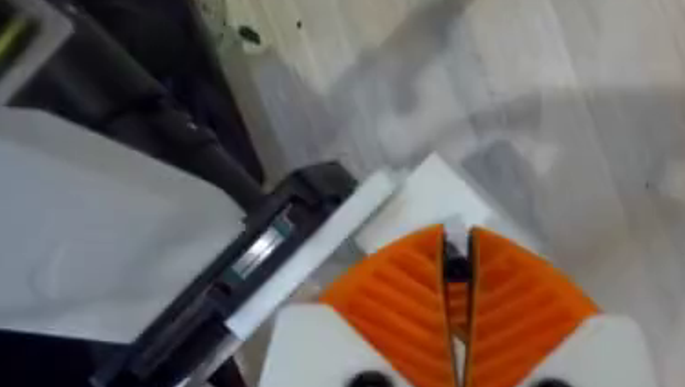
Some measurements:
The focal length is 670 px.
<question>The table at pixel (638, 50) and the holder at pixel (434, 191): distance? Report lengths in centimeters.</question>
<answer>20 cm</answer>
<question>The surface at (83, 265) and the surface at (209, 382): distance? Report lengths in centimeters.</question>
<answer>10 cm</answer>
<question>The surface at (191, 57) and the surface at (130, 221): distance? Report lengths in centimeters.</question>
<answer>24 cm</answer>
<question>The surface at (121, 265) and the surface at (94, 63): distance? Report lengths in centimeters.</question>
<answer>8 cm</answer>
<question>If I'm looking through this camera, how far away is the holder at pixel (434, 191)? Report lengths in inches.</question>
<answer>8 in</answer>
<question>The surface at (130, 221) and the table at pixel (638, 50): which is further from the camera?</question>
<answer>The table at pixel (638, 50)</answer>
